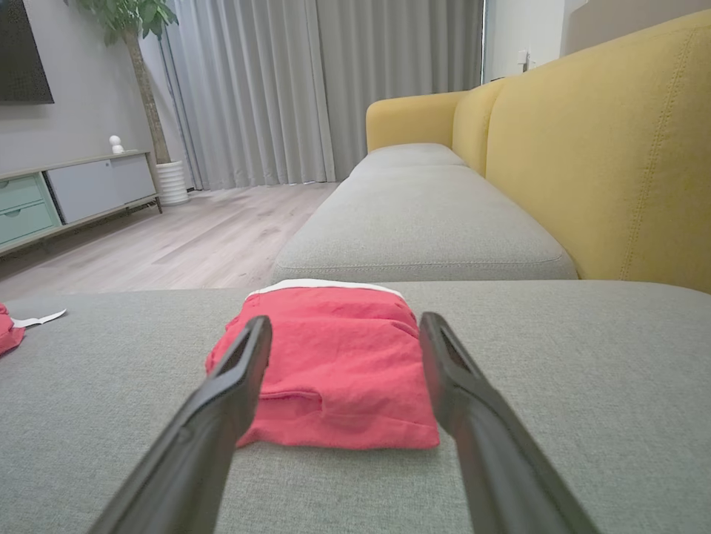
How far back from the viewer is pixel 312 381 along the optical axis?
22.9cm

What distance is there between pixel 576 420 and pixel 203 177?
4.18 m

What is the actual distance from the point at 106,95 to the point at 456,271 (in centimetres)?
338.7

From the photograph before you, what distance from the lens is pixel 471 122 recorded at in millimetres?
1805

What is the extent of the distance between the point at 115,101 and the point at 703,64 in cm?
362.2

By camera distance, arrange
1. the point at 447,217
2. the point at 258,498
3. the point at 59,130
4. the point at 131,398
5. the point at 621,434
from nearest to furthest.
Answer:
the point at 258,498 < the point at 621,434 < the point at 131,398 < the point at 447,217 < the point at 59,130

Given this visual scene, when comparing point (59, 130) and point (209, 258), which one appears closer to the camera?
point (209, 258)

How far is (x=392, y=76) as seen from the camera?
337.4 centimetres

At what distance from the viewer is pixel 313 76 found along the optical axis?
3.42m

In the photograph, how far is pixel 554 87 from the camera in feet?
2.78

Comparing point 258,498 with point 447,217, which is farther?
point 447,217

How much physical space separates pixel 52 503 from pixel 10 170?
2.81 metres

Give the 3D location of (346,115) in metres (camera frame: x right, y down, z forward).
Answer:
(-0.090, -1.409, 3.533)

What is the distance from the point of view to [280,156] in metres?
3.72

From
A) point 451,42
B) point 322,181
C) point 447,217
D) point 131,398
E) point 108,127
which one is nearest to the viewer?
point 131,398

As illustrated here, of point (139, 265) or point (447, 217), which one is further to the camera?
point (139, 265)

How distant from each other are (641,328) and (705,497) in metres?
0.19

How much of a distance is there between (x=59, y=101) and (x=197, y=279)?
2.04 metres

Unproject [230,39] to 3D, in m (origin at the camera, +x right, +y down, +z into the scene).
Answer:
(-1.140, -2.069, 3.422)

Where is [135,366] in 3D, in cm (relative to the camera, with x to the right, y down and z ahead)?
(-20.3, 9.1, 32.1)

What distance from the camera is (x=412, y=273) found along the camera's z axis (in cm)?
64.9

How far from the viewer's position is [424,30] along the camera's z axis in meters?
3.22

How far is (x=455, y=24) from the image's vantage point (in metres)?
3.18
